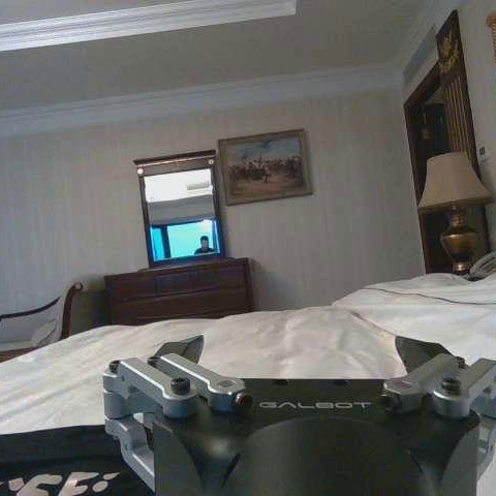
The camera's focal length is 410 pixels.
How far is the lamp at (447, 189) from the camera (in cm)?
243.0
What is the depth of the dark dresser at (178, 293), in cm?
325.1
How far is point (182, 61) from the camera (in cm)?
319.3
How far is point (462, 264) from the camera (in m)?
2.382
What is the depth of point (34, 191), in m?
3.665
